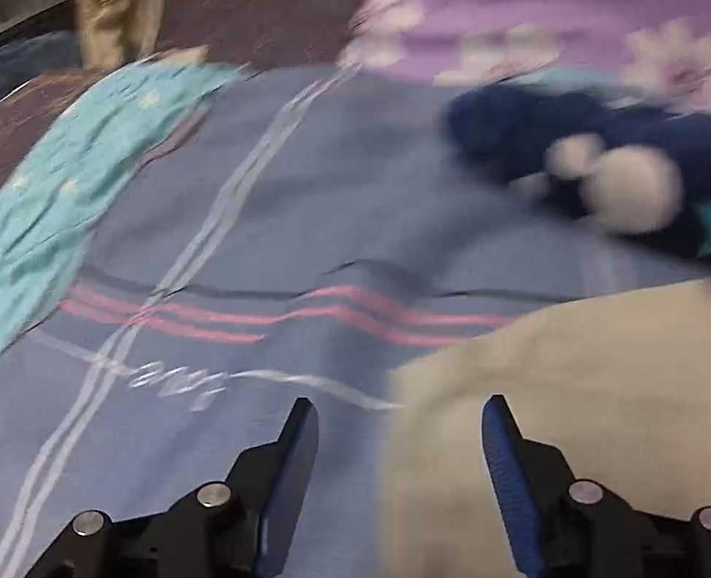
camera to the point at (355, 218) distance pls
339 mm
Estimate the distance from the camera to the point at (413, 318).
224 mm
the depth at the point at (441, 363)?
192 mm
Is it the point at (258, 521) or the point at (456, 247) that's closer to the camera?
the point at (258, 521)
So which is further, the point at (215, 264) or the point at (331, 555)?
the point at (215, 264)
